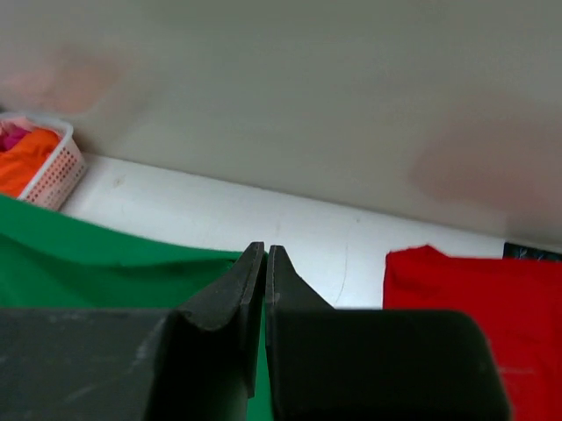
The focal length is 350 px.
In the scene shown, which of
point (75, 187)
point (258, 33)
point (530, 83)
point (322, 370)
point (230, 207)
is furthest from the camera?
point (75, 187)

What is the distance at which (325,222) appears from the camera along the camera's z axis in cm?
57.7

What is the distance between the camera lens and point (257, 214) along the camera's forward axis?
61.7 centimetres

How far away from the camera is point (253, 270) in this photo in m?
0.111

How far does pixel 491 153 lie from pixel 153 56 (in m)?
0.411

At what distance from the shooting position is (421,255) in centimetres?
48.8

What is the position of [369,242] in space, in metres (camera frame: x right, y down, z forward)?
(0.139, 0.042, 0.542)

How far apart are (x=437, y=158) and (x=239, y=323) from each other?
15.55 inches

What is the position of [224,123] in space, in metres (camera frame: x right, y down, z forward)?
(-0.082, -0.133, 0.493)

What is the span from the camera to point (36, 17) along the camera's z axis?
17.17 inches

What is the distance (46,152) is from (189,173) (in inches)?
11.65

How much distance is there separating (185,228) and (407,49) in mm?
475

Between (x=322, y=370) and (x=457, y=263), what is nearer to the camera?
(x=322, y=370)

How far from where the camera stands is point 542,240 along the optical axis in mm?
474

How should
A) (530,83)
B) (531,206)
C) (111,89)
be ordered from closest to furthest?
(530,83)
(531,206)
(111,89)

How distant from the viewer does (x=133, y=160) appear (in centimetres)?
73.1

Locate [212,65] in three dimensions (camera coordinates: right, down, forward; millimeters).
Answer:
(-81, -176, 400)

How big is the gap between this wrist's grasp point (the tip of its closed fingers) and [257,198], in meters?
0.487

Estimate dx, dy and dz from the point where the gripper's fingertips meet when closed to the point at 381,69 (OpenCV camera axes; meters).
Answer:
(0.102, -0.157, 0.178)

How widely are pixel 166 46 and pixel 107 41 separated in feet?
0.299

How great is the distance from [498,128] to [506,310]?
0.753 ft

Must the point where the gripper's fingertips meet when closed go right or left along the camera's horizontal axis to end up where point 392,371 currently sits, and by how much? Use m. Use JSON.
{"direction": "right", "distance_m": 0.016}

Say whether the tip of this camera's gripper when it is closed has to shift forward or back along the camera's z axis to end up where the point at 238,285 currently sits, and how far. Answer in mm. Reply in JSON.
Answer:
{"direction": "back", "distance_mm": 53}

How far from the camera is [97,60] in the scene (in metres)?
0.469

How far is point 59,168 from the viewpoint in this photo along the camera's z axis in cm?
68.2

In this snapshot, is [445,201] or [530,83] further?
[445,201]

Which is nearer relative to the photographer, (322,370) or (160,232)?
(322,370)
